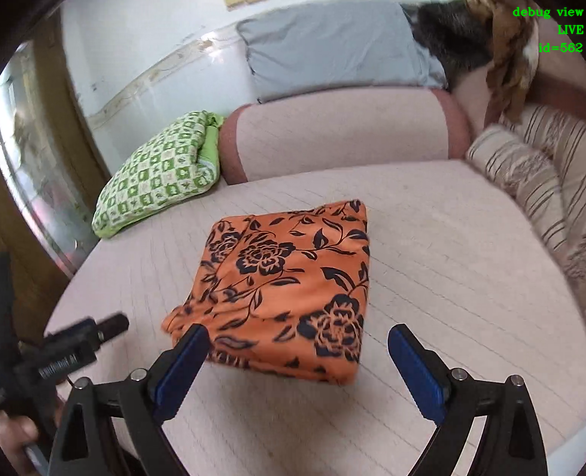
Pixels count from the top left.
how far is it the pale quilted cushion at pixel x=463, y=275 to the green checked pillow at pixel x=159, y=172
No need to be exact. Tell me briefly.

Straight line: 30 inches.

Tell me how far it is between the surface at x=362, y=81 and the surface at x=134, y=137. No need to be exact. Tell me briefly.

About 44 inches.

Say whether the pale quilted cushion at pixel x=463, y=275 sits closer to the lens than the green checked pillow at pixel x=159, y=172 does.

Yes

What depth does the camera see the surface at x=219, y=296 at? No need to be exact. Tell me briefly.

Roughly 11 inches.

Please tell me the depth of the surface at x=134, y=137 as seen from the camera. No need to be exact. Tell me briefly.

Somewhere near 37 inches.

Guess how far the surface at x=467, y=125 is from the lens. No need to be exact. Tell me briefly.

About 20 inches.

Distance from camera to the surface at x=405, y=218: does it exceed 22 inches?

No

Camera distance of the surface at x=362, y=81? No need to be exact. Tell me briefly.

About 23 inches from the camera.

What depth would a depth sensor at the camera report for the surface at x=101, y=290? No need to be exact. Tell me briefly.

It's 17 inches away.

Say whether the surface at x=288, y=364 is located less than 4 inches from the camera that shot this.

No

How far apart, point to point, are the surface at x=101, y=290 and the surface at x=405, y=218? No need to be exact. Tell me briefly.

~28 inches

